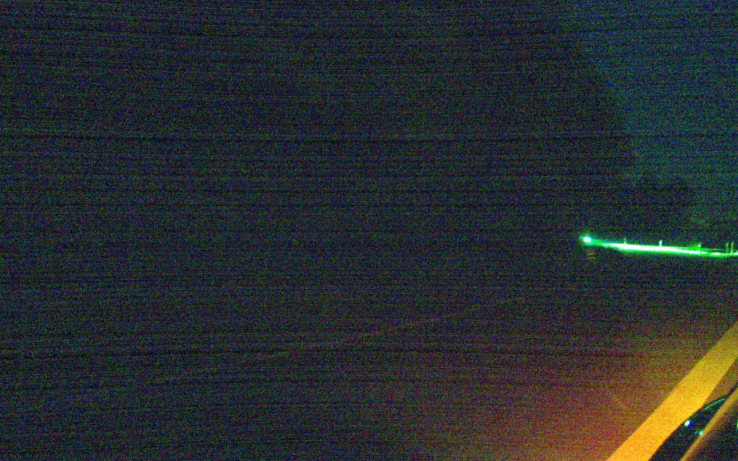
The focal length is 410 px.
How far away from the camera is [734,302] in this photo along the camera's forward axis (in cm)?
976

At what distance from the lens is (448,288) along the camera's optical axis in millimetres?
10120

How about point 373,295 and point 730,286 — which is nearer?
point 373,295

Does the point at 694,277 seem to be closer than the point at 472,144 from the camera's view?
No

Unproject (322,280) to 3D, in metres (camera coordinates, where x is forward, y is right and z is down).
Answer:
(9.45, -1.08, 1.11)

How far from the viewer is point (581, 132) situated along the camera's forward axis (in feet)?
89.7

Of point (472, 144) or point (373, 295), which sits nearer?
point (373, 295)

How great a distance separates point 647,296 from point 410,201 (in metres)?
7.54

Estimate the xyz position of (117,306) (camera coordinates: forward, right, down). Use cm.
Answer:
(566, -355, 103)

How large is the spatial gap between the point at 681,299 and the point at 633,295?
961 mm

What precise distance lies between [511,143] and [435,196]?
394 cm

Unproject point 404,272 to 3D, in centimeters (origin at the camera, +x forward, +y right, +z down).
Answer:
(1143, 96, 112)

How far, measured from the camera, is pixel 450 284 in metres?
10.9

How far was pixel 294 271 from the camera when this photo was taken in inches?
381

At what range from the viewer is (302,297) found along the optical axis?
8.14 metres

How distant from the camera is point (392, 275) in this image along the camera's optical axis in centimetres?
1145

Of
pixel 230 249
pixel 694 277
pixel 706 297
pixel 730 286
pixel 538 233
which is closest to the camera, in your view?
pixel 230 249

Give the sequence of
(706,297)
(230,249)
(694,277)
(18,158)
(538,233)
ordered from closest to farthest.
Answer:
1. (18,158)
2. (230,249)
3. (706,297)
4. (694,277)
5. (538,233)

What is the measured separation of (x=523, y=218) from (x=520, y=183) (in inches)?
103

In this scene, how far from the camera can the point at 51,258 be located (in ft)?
25.0

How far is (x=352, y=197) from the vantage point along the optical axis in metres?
13.5

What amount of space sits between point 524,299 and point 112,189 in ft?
29.3

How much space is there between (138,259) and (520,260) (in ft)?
44.1
